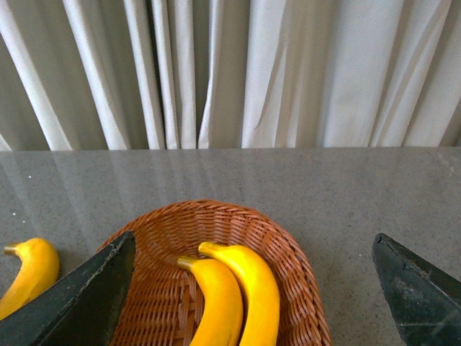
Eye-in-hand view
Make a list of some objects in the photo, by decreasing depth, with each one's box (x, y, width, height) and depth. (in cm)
white curtain: [0, 0, 461, 151]; 60.8 cm
yellow banana: [0, 238, 59, 82]; 33.7 cm
brown wicker basket: [100, 200, 231, 146]; 32.2 cm
yellow banana: [199, 242, 80, 104]; 29.7 cm
yellow banana: [176, 256, 67, 90]; 26.4 cm

